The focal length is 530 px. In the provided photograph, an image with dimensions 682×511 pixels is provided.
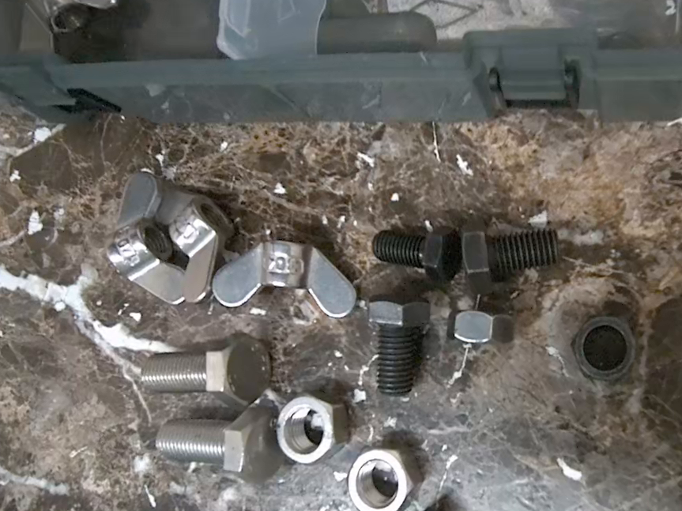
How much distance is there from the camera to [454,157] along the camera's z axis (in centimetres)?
21.0

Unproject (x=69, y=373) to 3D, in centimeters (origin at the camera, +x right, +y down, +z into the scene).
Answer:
(-11.6, 5.2, 28.2)

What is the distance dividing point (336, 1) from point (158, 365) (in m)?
0.157

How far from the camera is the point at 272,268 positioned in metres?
0.220

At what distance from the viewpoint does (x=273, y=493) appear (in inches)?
8.86

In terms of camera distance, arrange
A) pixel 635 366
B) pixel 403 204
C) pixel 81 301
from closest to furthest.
1. pixel 635 366
2. pixel 403 204
3. pixel 81 301

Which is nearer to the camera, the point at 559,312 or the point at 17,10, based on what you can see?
the point at 559,312

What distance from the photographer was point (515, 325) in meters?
0.188

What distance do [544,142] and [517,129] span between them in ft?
0.038

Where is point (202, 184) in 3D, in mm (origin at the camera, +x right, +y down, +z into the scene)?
(-55, -27, 263)

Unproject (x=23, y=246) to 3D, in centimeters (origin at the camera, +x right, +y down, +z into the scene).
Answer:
(-14.1, -0.1, 30.5)

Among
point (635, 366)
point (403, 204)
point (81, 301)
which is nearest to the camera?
point (635, 366)

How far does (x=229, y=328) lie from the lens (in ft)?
0.808

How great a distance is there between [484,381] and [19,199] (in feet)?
0.785

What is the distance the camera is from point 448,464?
0.192m

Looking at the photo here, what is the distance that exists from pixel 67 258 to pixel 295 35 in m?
0.149

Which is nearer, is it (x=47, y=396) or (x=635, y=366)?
(x=635, y=366)

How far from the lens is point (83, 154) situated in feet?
0.971

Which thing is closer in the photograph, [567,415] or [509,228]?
[567,415]

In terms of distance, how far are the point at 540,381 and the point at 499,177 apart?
74 millimetres

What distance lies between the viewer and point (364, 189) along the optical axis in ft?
0.742

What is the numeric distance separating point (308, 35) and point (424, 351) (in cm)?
12.4

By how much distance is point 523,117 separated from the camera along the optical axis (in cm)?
19.9
